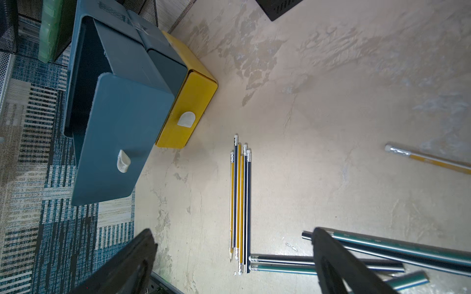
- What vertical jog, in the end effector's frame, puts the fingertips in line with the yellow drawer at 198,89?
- 0.033 metres up.
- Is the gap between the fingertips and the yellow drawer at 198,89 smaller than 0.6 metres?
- Yes.
